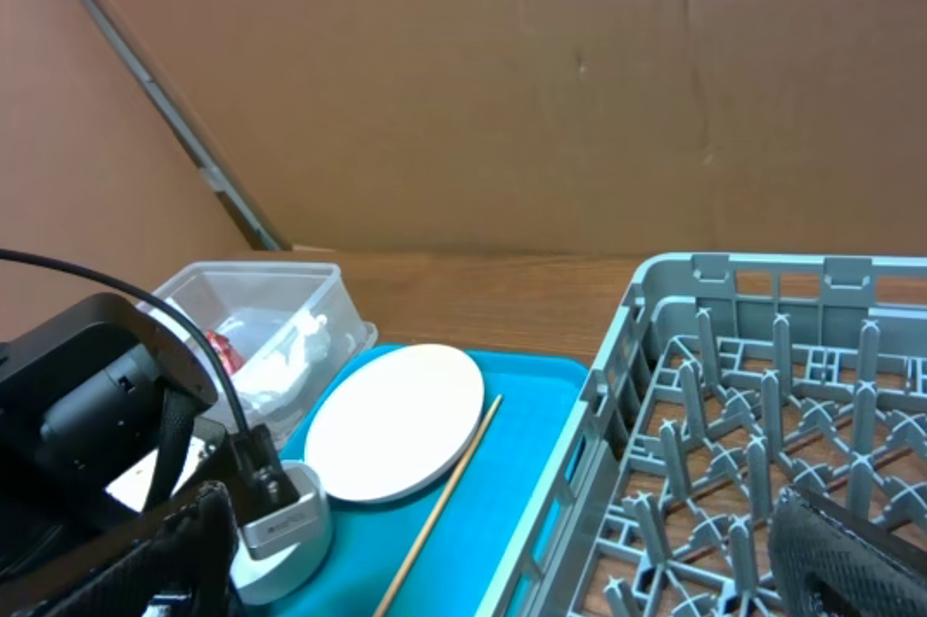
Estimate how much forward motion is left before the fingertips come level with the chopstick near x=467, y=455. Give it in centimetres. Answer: Close to 32.3 cm.
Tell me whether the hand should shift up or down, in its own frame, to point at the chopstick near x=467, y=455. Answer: The gripper should go down.
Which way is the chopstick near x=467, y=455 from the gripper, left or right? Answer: For the chopstick near x=467, y=455, it's left.
